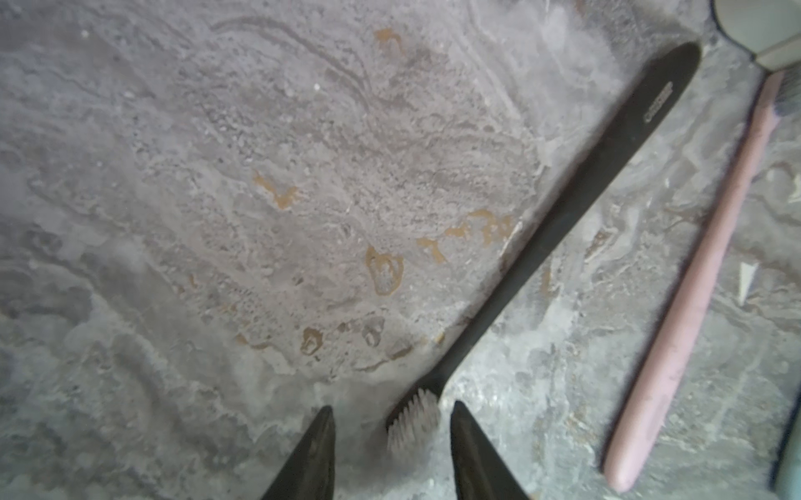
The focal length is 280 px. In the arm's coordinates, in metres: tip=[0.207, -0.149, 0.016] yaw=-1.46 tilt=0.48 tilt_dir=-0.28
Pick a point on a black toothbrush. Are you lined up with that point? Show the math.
Black toothbrush: pixel (564, 217)
Spot straight below the gripper: (390, 404)
Gap right in the image: about 0.066 m
Gap up in the image: about 0.064 m
Image right, in the arm's axes = (cos(yaw), sin(yaw)) = (cos(-1.46), sin(-1.46)) = (0.111, -0.994)
Image up, in the arm's axes = (-sin(yaw), cos(yaw)) = (0.994, 0.111)
Move = gap right * image right + gap up * image up = 0.066 * (0.111, -0.994) + 0.064 * (0.994, 0.111) = (0.071, -0.059) m
Goal = tip + move = (0.207, -0.149) + (0.071, -0.059) = (0.278, -0.208) m
Distance to move = sqrt(0.071^2 + (-0.059)^2) = 0.092 m
Lined up (within 0.02 m)? 0.092 >= 0.02, so no
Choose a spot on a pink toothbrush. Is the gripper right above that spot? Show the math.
Pink toothbrush: pixel (693, 282)
Spot straight below the gripper: (390, 404)
Gap right in the image: about 0.127 m
Gap up in the image: about 0.039 m
Image right, in the arm's axes = (cos(yaw), sin(yaw)) = (cos(-1.46), sin(-1.46)) = (0.111, -0.994)
Image up, in the arm's axes = (-sin(yaw), cos(yaw)) = (0.994, 0.111)
Move = gap right * image right + gap up * image up = 0.127 * (0.111, -0.994) + 0.039 * (0.994, 0.111) = (0.053, -0.122) m
Goal = tip + move = (0.207, -0.149) + (0.053, -0.122) = (0.260, -0.271) m
Distance to move = sqrt(0.053^2 + (-0.122)^2) = 0.133 m
Lined up (within 0.02 m)? 0.133 >= 0.02, so no
